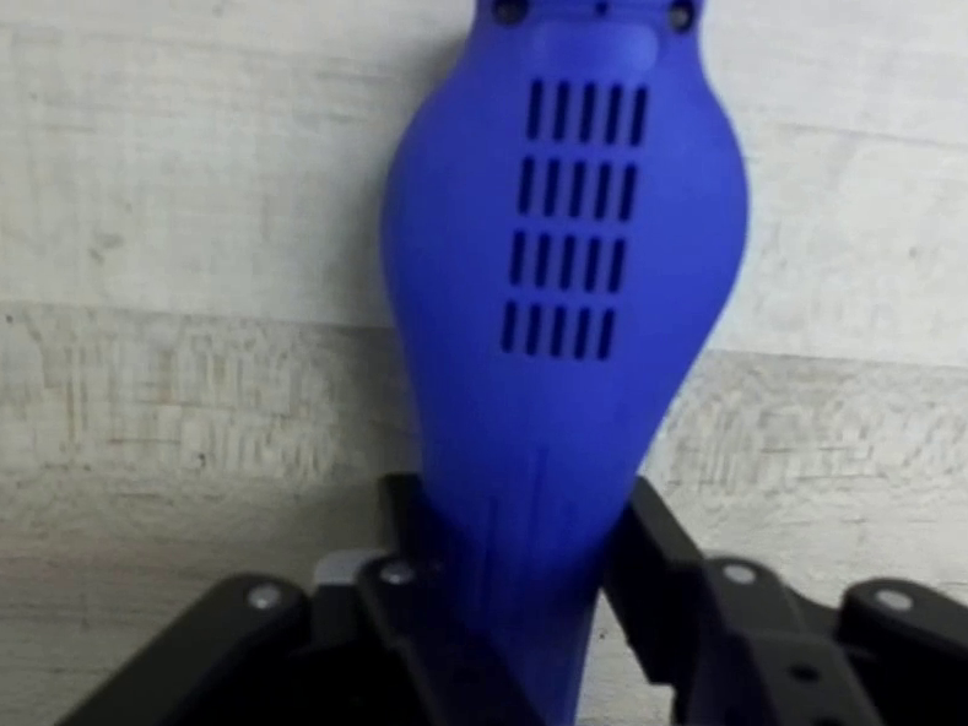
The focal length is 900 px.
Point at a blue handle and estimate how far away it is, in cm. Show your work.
Pixel: (563, 222)
Edge pixels: (385, 274), (680, 383)
Apparent size = √((680 - 385)² + (383 - 274)²) = 314 px
Physical size ≈ 4.8 cm
Depth = focal length · physical size / apparent size = 900 · 4.8 / 314 = 13.8 cm
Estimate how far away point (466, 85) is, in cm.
12.7
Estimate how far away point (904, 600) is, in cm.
12.0
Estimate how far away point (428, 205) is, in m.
0.130
